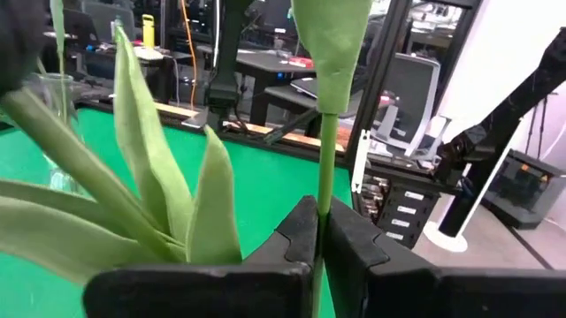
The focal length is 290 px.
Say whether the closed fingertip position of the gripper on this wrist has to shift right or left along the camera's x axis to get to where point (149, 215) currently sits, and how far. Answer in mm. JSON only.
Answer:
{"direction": "left", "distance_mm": 55}

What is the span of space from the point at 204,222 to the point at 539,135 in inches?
128.64

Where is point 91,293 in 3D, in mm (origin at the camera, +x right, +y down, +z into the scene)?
(-25, 17, 36)

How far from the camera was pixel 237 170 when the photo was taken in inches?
24.31

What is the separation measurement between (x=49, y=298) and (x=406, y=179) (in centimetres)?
69.9

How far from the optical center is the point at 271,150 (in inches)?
29.13

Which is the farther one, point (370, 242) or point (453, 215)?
point (453, 215)

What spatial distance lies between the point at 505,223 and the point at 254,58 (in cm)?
218.0

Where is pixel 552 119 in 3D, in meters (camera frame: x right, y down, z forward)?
(2.285, -0.364, 2.429)

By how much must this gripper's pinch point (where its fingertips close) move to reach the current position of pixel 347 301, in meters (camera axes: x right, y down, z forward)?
(0.004, 0.013, -0.043)

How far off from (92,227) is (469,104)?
3094 millimetres

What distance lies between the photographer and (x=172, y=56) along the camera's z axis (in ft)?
6.941

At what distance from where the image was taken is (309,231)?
7.6 cm

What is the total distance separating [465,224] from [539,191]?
2.214 ft

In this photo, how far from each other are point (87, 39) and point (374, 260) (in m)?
2.520

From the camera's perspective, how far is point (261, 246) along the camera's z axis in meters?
0.068

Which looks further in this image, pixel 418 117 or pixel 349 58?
pixel 418 117

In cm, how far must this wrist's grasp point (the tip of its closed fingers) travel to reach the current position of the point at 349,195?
52.6

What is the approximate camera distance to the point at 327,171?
9.3cm

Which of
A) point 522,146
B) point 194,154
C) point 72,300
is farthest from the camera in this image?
point 522,146

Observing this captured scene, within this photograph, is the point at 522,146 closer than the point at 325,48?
No

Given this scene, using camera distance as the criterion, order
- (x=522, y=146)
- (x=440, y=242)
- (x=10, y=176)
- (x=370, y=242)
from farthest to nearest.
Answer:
(x=522, y=146), (x=440, y=242), (x=10, y=176), (x=370, y=242)

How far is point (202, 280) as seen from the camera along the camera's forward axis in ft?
0.115

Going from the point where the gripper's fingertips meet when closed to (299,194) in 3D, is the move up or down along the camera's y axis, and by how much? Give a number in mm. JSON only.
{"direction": "down", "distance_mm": 47}

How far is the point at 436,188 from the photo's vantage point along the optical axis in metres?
0.710

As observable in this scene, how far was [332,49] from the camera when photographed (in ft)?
0.278

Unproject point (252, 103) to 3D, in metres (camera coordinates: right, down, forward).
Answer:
(-0.134, -0.237, 1.161)
